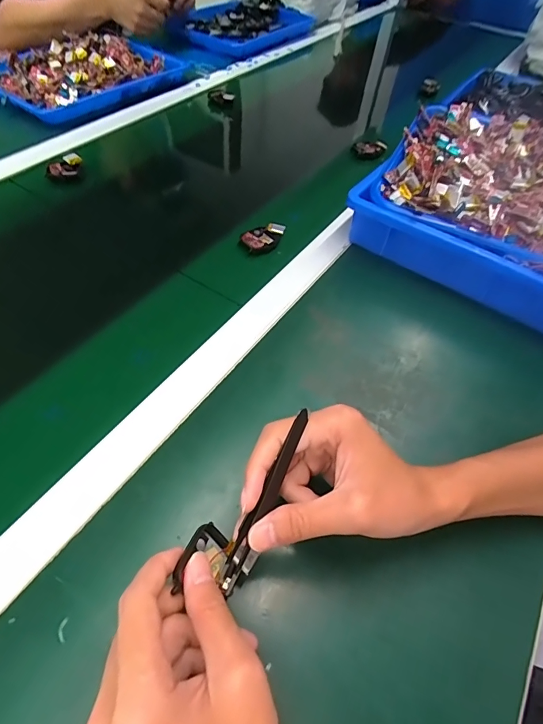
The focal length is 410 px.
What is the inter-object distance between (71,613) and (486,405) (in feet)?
1.237

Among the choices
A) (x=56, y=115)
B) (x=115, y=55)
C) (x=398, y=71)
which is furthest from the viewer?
(x=398, y=71)

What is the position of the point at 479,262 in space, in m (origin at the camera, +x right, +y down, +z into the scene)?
(0.220, -0.104, 0.442)

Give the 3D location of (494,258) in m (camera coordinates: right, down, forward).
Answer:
(0.231, -0.106, 0.432)

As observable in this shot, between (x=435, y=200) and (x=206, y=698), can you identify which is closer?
(x=206, y=698)

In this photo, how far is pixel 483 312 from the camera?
1.541 feet

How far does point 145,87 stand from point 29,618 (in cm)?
83.9

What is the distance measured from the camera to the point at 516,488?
283 mm

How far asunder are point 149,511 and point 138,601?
0.104m

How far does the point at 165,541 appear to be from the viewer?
28.2 centimetres

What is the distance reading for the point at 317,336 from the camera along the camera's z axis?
1.344 ft

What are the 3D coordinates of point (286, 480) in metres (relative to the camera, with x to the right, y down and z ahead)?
(0.010, 0.080, 0.271)

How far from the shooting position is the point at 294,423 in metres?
0.250

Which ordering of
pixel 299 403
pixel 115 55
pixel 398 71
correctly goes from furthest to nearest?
pixel 398 71 → pixel 115 55 → pixel 299 403

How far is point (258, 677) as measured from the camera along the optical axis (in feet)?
0.611

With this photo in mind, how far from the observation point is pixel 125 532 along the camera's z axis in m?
0.283

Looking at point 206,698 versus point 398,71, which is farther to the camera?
point 398,71

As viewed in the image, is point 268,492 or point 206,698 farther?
point 268,492

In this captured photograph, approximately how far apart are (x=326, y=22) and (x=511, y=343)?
1.092 metres

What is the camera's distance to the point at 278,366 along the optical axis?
38.1cm

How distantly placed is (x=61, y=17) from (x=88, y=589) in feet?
3.280

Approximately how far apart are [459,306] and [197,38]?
88.0 cm

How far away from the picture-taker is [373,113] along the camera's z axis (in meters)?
1.729
